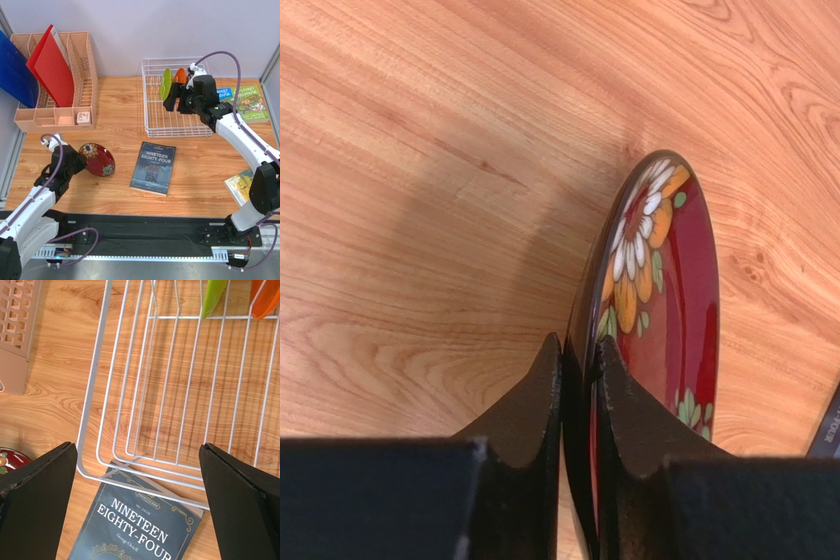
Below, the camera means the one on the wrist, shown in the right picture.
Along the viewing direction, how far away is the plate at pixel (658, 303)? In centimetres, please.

18.5 centimetres.

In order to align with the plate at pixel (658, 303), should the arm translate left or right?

Right.

